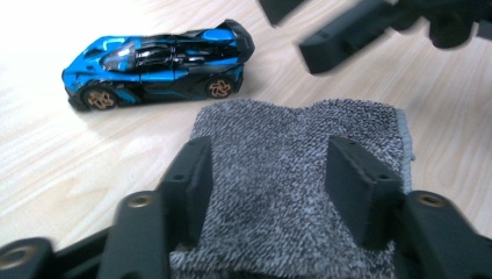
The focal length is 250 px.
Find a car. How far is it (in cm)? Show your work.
Position in the image: (132, 70)
Endpoints: (63, 80), (251, 55)
Apparent size = sqrt((251 - 63)^2 + (80 - 55)^2) = 190 px
True size ≈ 14.3 cm
Depth = focal length * true size / apparent size = 250 * 14.3 / 190 = 18.8 cm
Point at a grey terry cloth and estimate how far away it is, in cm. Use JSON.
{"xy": [275, 234], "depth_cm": 10.3}
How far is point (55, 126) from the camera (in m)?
0.183
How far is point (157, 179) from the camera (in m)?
0.161
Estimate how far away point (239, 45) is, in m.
0.205
